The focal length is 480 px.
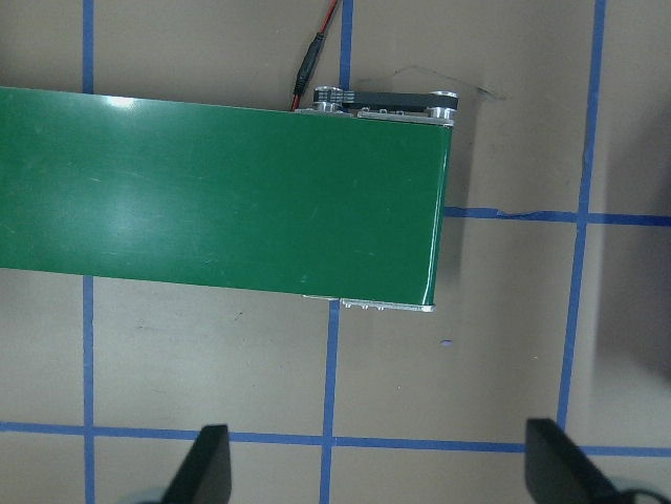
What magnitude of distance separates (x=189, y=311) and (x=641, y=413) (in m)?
0.473

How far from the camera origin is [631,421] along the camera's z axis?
498 millimetres

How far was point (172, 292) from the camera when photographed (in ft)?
1.577

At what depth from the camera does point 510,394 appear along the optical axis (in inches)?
19.45

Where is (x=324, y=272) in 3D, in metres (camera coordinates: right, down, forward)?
(-0.015, 0.020, 0.410)

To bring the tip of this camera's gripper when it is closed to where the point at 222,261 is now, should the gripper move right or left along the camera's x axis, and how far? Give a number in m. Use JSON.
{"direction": "left", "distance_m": 0.111}

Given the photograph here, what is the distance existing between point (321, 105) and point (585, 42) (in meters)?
0.261

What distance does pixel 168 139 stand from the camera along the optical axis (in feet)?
1.314

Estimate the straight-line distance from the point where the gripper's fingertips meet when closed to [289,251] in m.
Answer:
0.261

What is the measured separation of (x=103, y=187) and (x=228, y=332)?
0.179m

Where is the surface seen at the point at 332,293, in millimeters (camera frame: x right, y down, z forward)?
(-8, 38, 411)

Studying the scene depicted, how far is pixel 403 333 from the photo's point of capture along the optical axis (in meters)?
0.486

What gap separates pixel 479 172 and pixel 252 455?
0.366m

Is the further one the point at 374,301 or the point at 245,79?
the point at 245,79

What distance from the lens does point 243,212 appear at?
1.331ft

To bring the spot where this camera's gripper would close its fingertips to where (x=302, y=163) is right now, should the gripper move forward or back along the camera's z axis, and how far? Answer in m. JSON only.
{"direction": "forward", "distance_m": 0.242}

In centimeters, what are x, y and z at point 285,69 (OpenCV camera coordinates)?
(-5.3, -16.9, 45.8)

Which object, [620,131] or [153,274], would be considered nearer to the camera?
[153,274]

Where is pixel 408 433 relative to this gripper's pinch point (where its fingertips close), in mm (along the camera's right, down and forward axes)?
(58, 129, 338)

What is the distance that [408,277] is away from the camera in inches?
16.15

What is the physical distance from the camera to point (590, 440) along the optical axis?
0.500 meters

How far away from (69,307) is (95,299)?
0.090 ft

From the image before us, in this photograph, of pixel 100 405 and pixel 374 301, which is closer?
pixel 374 301

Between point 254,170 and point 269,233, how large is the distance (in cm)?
5.4

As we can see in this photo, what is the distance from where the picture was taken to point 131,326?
1.589ft

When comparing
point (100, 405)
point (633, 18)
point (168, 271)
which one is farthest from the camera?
point (100, 405)

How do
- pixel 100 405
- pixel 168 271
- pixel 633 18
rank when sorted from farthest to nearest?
pixel 100 405
pixel 633 18
pixel 168 271
